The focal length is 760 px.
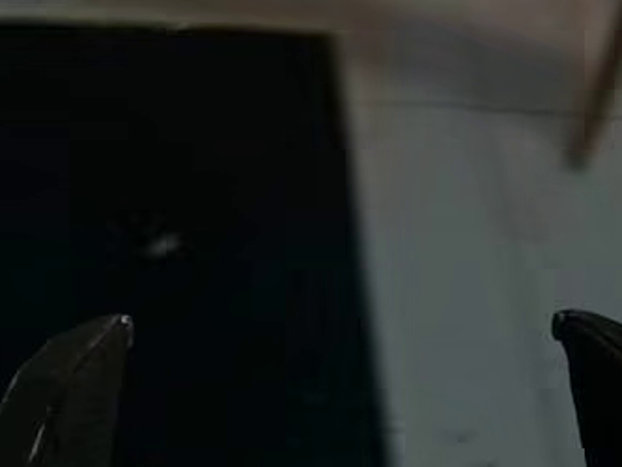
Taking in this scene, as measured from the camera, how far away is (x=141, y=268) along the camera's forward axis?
33.21 inches

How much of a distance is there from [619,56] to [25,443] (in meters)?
0.924

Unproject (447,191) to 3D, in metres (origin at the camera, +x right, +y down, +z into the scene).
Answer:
(0.169, -0.052, 0.953)

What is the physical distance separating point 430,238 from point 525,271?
0.119 metres

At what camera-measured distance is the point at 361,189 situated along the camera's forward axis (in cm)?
93.6

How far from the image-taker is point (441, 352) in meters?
0.852

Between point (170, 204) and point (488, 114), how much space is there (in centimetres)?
44.5

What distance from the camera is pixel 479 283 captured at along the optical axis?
2.943 feet

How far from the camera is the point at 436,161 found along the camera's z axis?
3.195ft

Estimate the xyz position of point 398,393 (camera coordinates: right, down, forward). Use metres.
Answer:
(0.094, 0.173, 0.824)

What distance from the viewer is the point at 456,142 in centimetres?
99.2

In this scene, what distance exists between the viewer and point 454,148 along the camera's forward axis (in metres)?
0.988

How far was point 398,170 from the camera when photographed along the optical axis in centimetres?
95.7

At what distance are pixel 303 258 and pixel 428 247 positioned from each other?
0.153 metres

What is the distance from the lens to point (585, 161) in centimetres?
100.3

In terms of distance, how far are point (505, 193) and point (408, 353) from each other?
25.8 centimetres

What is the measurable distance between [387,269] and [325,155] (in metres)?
0.169

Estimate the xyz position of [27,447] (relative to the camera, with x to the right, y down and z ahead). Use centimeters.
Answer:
(-2.8, 2.1, 7.5)
